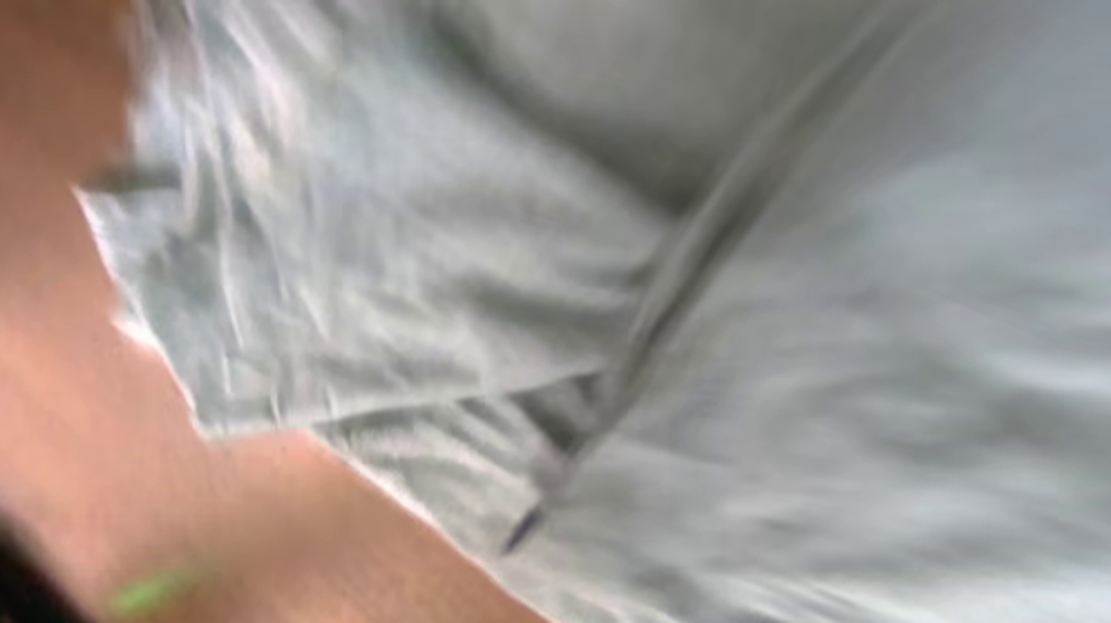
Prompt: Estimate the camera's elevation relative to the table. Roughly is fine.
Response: 16 centimetres

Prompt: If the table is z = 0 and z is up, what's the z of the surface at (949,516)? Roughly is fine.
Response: 2 centimetres

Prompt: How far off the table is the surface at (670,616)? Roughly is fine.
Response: 2 centimetres

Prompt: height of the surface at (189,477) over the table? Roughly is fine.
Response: 0 centimetres

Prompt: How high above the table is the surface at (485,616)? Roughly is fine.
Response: 0 centimetres

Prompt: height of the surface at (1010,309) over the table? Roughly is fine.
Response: 2 centimetres

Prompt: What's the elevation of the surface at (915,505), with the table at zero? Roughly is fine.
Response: 2 centimetres

